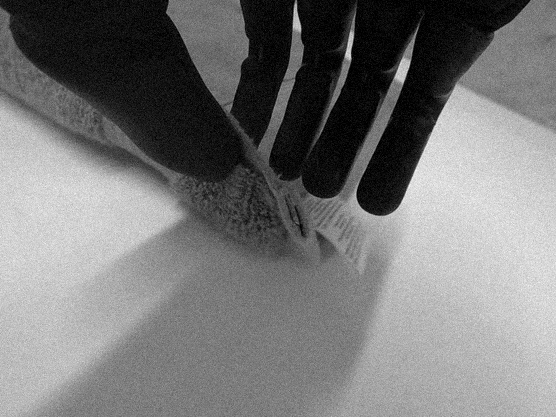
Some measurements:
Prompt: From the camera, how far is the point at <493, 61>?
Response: ~21.6 in

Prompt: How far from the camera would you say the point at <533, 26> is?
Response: ~20.0 in

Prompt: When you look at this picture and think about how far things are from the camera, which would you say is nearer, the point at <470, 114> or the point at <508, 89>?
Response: the point at <470, 114>

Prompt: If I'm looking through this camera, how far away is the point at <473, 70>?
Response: ~22.3 in

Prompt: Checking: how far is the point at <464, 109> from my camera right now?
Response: ~19.2 in

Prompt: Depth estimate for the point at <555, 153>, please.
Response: ~18.4 in

